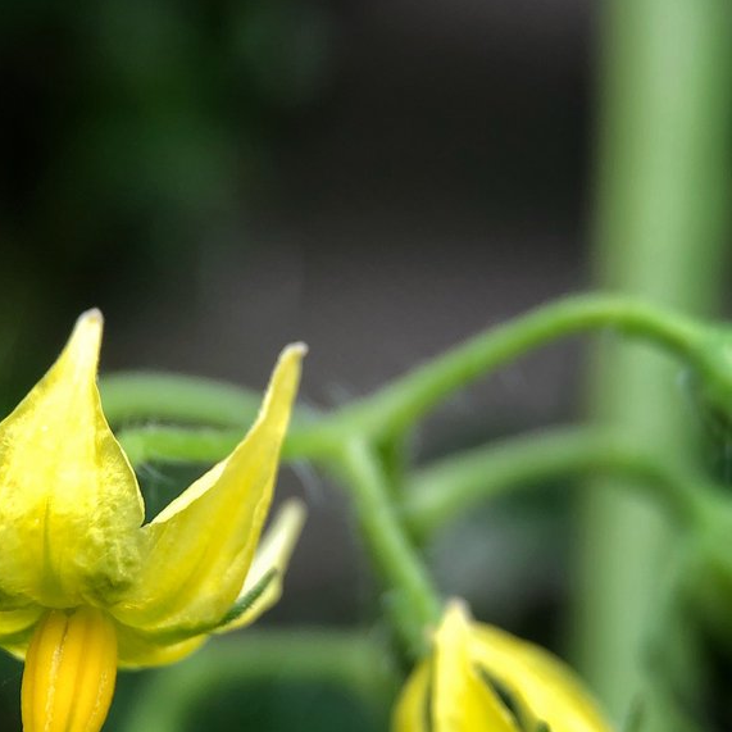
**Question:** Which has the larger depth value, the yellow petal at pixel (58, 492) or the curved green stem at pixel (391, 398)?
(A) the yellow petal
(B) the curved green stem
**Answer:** (B) the curved green stem

